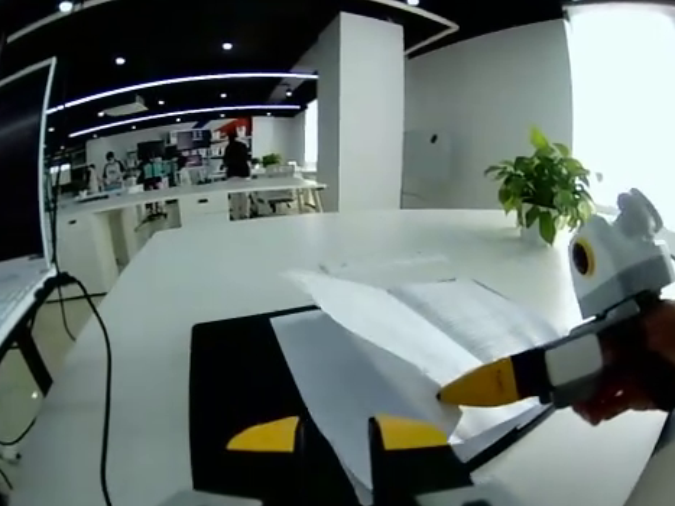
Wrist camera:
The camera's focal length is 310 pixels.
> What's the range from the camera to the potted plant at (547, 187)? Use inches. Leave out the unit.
29.1
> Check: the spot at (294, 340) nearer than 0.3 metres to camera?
No
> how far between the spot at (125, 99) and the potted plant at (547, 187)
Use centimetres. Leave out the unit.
656.0
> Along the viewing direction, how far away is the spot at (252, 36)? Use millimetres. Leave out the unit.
3476
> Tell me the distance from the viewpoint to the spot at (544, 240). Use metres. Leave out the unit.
0.822
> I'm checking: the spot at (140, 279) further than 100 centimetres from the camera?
No
